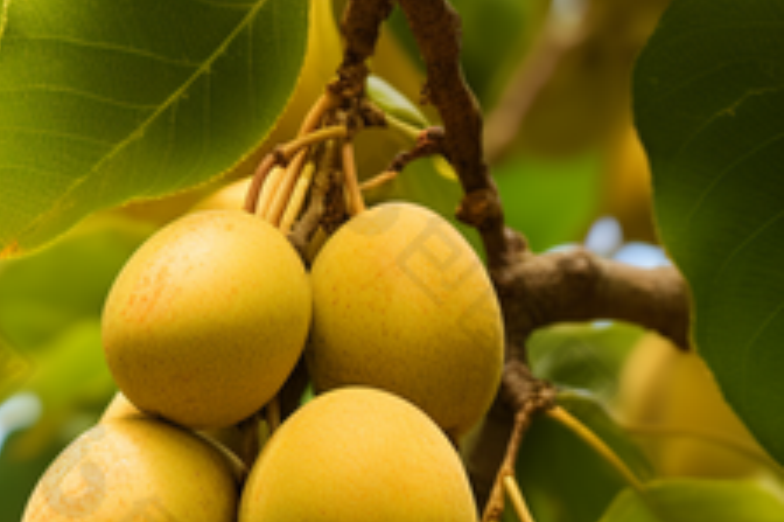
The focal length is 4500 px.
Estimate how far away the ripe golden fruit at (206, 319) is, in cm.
71.8
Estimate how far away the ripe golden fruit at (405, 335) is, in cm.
72.5
